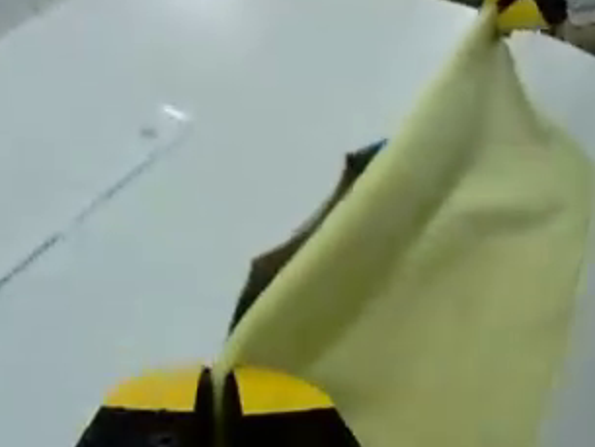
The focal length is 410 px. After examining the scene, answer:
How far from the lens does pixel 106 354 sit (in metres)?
0.230

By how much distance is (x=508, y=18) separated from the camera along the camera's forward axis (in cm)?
24.7

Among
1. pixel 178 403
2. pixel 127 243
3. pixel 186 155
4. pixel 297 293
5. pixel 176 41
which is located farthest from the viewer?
pixel 176 41

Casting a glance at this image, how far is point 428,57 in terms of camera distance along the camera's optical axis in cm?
43.7

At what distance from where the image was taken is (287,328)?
0.456ft

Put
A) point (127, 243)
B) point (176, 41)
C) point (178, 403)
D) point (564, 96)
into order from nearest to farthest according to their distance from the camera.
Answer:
point (178, 403), point (127, 243), point (564, 96), point (176, 41)

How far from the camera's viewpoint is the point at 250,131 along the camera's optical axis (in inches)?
14.22

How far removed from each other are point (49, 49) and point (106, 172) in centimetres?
36.9

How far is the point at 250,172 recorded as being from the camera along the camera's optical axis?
1.074ft

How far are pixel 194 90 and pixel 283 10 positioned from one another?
222mm

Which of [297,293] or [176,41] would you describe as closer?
[297,293]

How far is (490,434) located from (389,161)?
14.8 centimetres

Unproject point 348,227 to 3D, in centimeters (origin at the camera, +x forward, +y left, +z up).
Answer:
(15.7, -1.9, -0.2)

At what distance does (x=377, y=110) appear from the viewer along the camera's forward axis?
375 mm

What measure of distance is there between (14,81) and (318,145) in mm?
460

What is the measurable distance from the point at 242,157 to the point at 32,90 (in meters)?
0.338

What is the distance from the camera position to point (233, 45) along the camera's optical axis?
0.470 meters

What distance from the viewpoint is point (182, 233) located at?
11.45 inches

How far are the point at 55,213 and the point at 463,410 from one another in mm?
329

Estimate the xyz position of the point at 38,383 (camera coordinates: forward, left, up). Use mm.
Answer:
(212, 159, -107)

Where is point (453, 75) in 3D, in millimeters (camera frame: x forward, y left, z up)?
(217, -93, 82)

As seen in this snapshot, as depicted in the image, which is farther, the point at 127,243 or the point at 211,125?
the point at 211,125

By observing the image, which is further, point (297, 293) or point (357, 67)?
point (357, 67)
